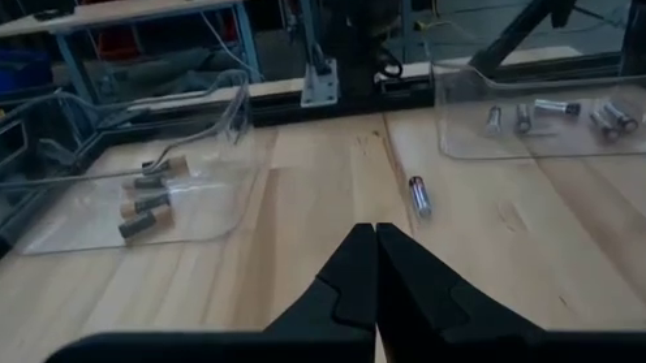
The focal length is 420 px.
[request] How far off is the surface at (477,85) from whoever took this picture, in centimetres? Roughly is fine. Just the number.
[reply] 42
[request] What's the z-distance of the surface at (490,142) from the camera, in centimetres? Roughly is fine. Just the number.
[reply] 45
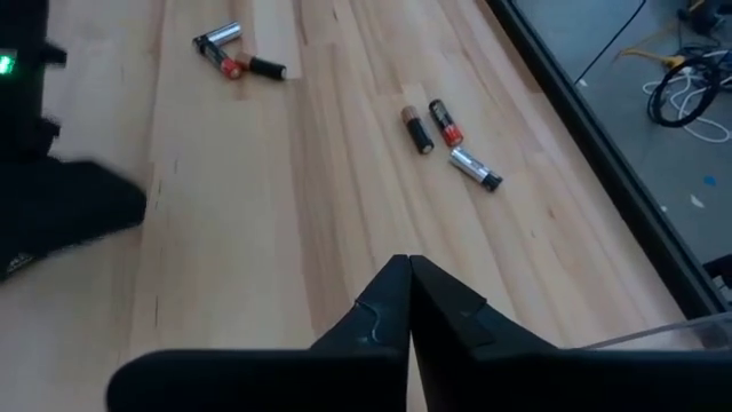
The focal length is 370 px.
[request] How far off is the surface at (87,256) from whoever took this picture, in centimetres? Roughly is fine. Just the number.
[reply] 25
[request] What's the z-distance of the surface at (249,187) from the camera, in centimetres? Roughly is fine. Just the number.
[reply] 29
